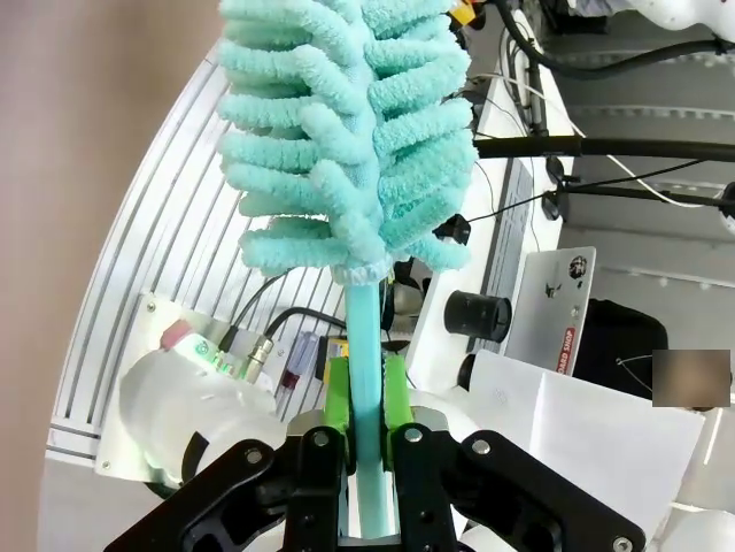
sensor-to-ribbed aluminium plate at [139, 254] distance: 43 centimetres.
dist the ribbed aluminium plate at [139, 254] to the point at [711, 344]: 250 centimetres.
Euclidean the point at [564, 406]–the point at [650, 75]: 310 centimetres.
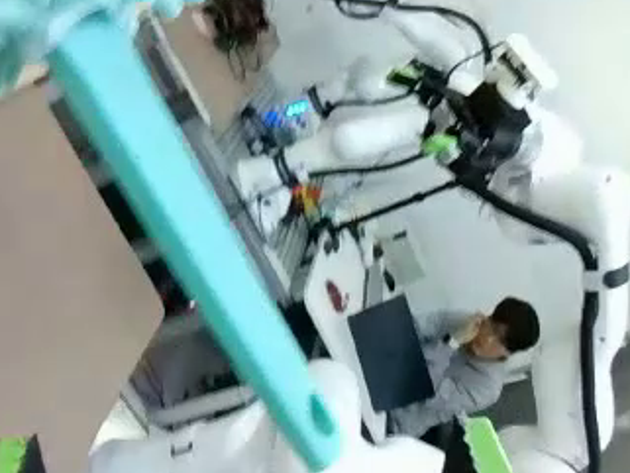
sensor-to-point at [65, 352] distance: 82 centimetres.
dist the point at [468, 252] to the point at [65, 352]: 297 centimetres.
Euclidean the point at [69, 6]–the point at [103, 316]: 79 centimetres.
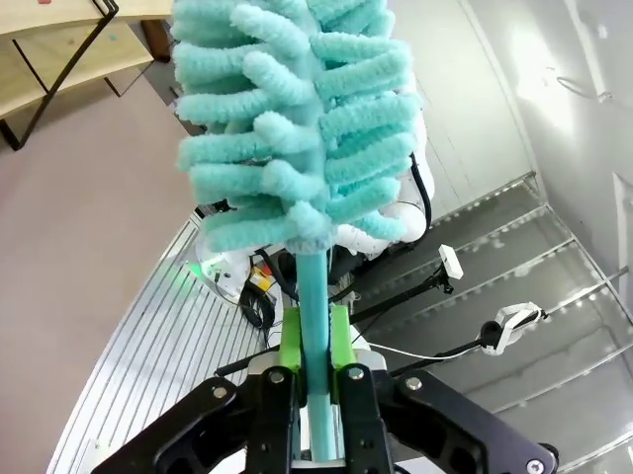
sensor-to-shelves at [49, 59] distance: 47 centimetres.
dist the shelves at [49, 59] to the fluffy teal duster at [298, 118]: 69 centimetres.
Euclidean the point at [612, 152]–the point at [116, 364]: 267 centimetres.
